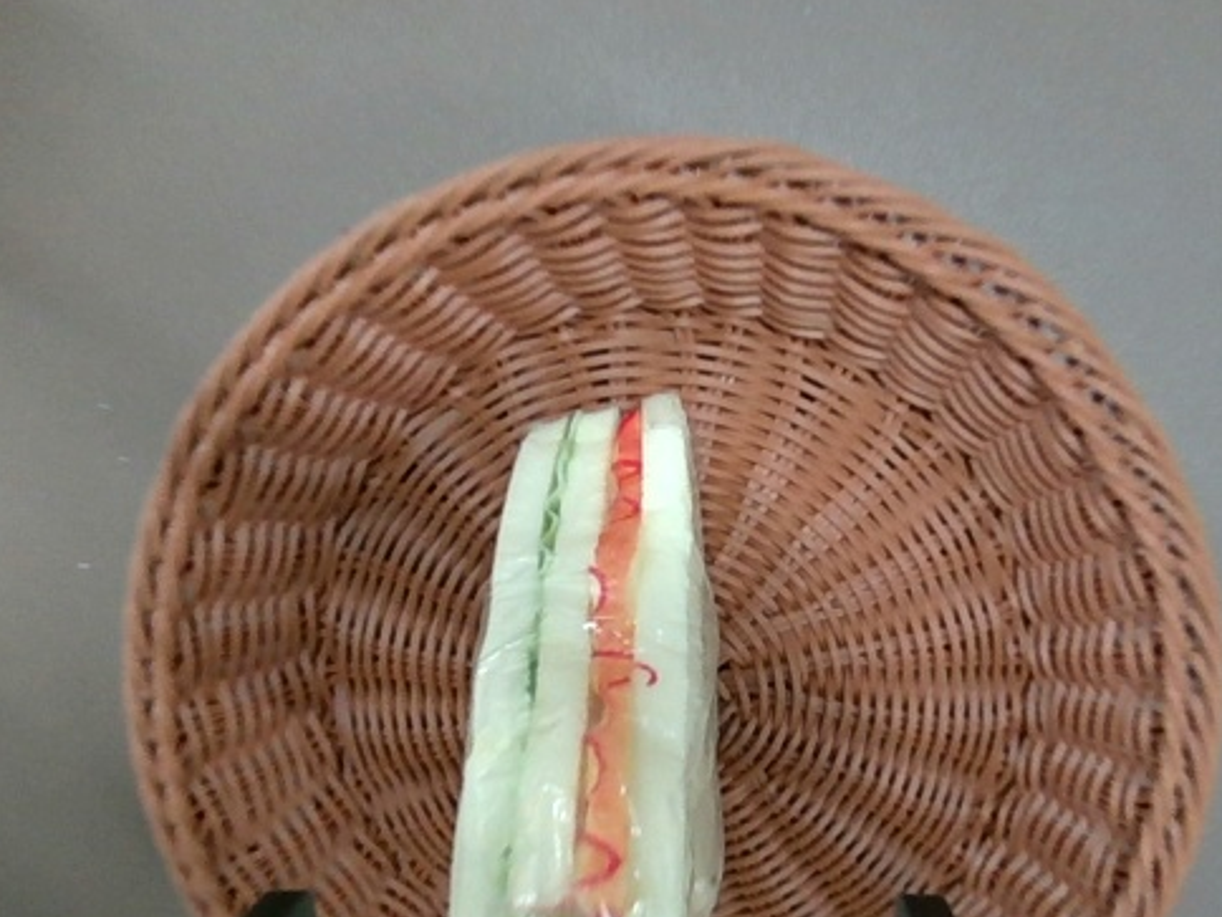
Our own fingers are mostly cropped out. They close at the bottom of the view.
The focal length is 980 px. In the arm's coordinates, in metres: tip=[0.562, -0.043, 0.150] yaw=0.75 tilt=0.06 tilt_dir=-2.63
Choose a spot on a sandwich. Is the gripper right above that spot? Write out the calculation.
Sandwich: at (584, 711)
Where the gripper would land: (636, 823)
Offset right in the image ≈ -0.013 m
Offset up in the image ≈ 0.020 m
Image right, in the arm's axes = (cos(yaw), sin(yaw)) = (cos(0.75), sin(0.75)) = (0.732, 0.682)
Image up, in the arm's axes = (-sin(yaw), cos(yaw)) = (-0.682, 0.732)
Move = offset right · image right + offset up · image up = -0.013 · (0.732, 0.682) + 0.020 · (-0.682, 0.732) = (-0.023, 0.006) m
Goal = tip + move = (0.562, -0.043) + (-0.023, 0.006) = (0.539, -0.037) m
Distance to move = √((-0.023)² + 0.006²) = 0.024 m
Lined up (within 0.02 m)? 0.024 ≥ 0.02, so no
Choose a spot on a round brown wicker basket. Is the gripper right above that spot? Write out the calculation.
Round brown wicker basket: at (958, 584)
Where the gripper would land: (636, 823)
Offset right in the image ≈ 0.087 m
Offset up in the image ≈ 0.034 m
Image right, in the arm's axes = (cos(yaw), sin(yaw)) = (cos(0.75), sin(0.75)) = (0.732, 0.682)
Image up, in the arm's axes = (-sin(yaw), cos(yaw)) = (-0.682, 0.732)
Move = offset right · image right + offset up · image up = 0.087 · (0.732, 0.682) + 0.034 · (-0.682, 0.732) = (0.040, 0.084) m
Goal = tip + move = (0.562, -0.043) + (0.040, 0.084) = (0.602, 0.041) m
Distance to move = √(0.040² + 0.084²) = 0.093 m
Lined up (within 0.02 m)? 0.093 ≥ 0.02, so no
